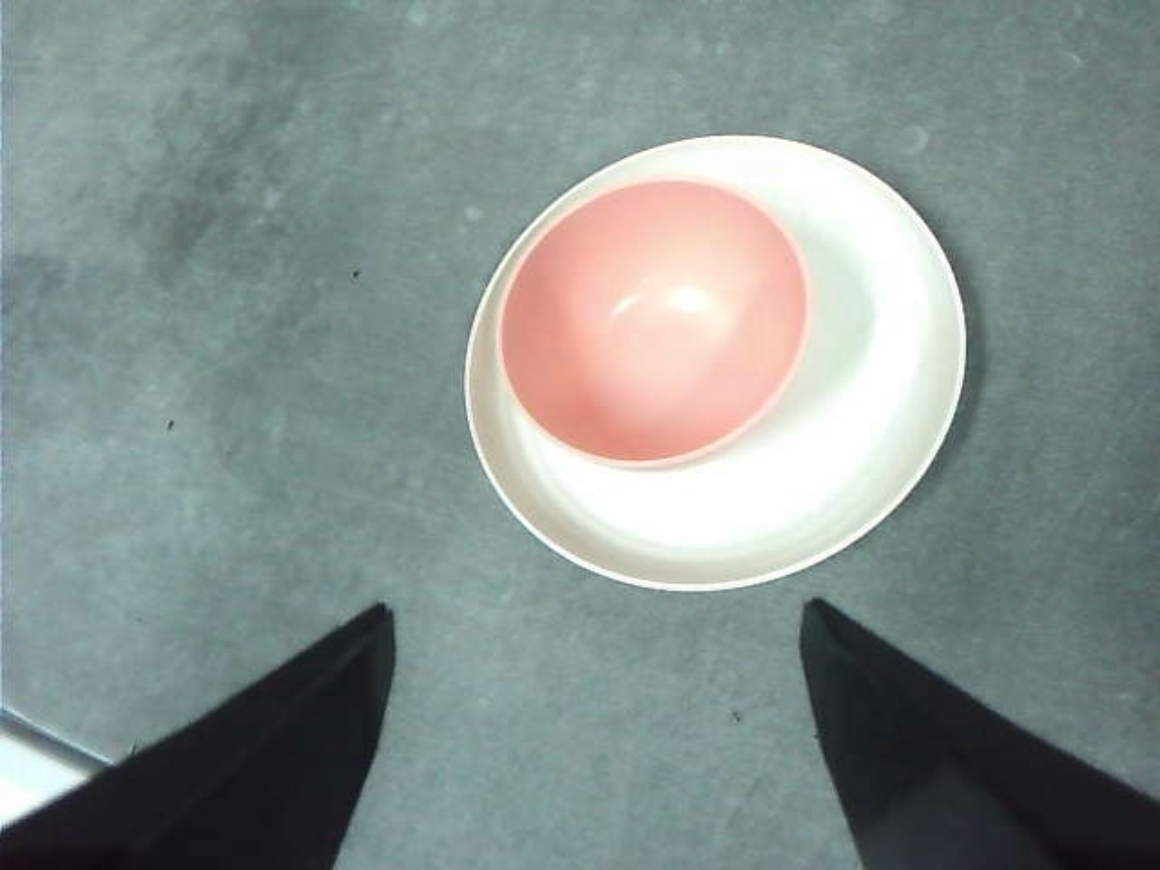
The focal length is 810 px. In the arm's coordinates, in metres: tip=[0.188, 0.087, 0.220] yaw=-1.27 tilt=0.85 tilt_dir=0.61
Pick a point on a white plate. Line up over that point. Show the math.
White plate: pixel (747, 515)
Spot straight below the gripper: (770, 733)
Offset right in the image ~ -0.001 m
Offset up in the image ~ 0.080 m
Image right, in the arm's axes = (cos(yaw), sin(yaw)) = (cos(-1.27), sin(-1.27)) = (0.296, -0.955)
Image up, in the arm's axes = (-sin(yaw), cos(yaw)) = (0.955, 0.296)
Move = offset right * image right + offset up * image up = -0.001 * (0.296, -0.955) + 0.080 * (0.955, 0.296) = (0.076, 0.025) m
Goal = tip + move = (0.188, 0.087) + (0.076, 0.025) = (0.264, 0.112) m
Length of the move = sqrt(0.076**2 + 0.025**2) = 0.080 m
Lined up before moving (within 0.02 m)? 0.080 >= 0.02, so no
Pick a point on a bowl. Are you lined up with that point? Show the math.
Bowl: pixel (655, 309)
Spot straight below the gripper: (770, 733)
Offset right in the image ~ -0.035 m
Offset up in the image ~ 0.178 m
Image right, in the arm's axes = (cos(yaw), sin(yaw)) = (cos(-1.27), sin(-1.27)) = (0.296, -0.955)
Image up, in the arm's axes = (-sin(yaw), cos(yaw)) = (0.955, 0.296)
Move = offset right * image right + offset up * image up = -0.035 * (0.296, -0.955) + 0.178 * (0.955, 0.296) = (0.160, 0.086) m
Goal = tip + move = (0.188, 0.087) + (0.160, 0.086) = (0.348, 0.173) m
Length of the move = sqrt(0.160**2 + 0.086**2) = 0.182 m
Lined up (within 0.02 m)? 0.182 >= 0.02, so no
